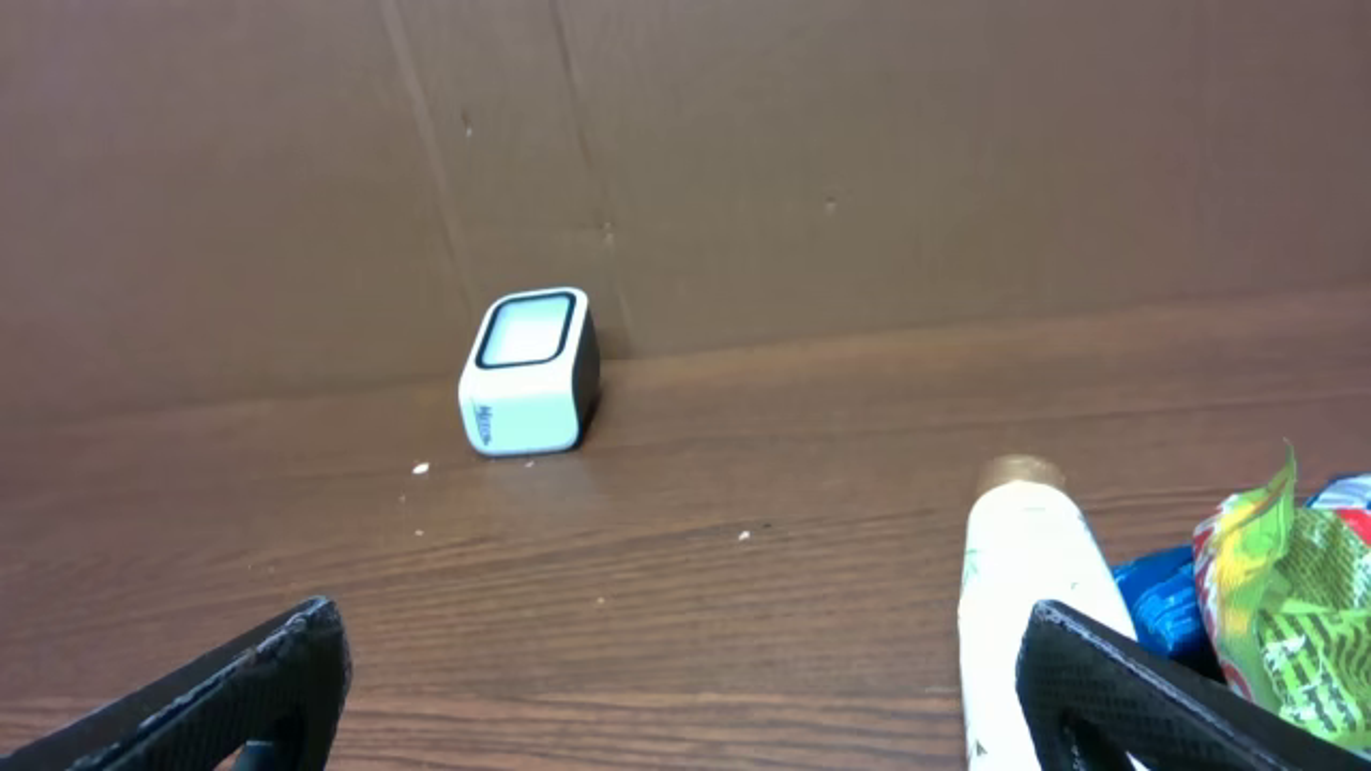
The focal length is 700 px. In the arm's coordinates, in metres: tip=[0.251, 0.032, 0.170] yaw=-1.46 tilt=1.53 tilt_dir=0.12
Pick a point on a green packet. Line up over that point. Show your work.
Green packet: at (1282, 553)
Where the gripper would land: below the picture
Offset right in the picture ≈ 0.182 m
Offset up in the picture ≈ 0.112 m
Picture right, in the arm's axes = (cos(yaw), sin(yaw)) = (cos(-1.46), sin(-1.46)) = (0.111, -0.994)
Picture up, in the arm's axes = (-sin(yaw), cos(yaw)) = (0.994, 0.111)
Move = offset right · picture right + offset up · picture up = 0.182 · (0.111, -0.994) + 0.112 · (0.994, 0.111) = (0.132, -0.168) m
Goal = tip + move = (0.251, 0.032) + (0.132, -0.168) = (0.383, -0.136) m
Length of the move = √(0.132² + (-0.168)²) = 0.214 m
Lined up before the move (within 0.02 m)? 0.214 ≥ 0.02, so no
